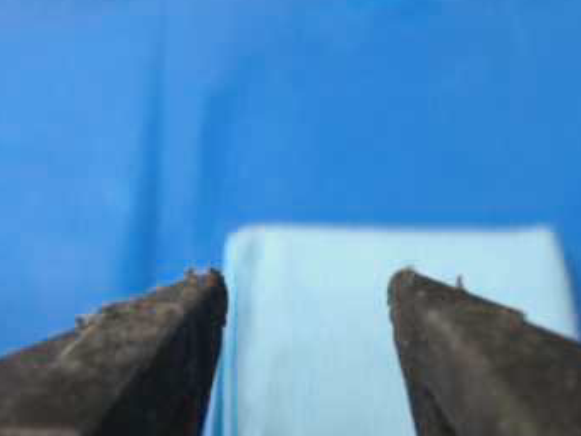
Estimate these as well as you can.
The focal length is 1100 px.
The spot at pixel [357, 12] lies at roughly fifty-nine centimetres from the camera.
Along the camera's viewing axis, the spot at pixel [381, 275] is forty-five centimetres out.
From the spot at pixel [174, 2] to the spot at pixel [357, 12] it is ten centimetres.
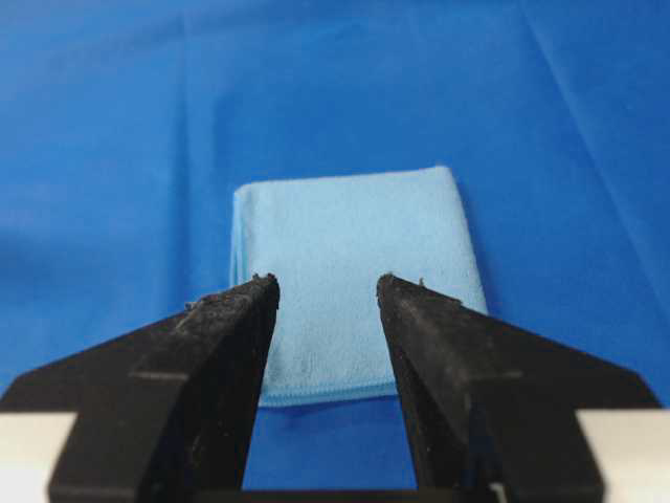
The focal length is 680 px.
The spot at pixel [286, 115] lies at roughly forty-nine centimetres from the camera.
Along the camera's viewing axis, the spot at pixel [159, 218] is forty-five centimetres out.
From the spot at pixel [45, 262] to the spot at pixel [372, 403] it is twenty-three centimetres.
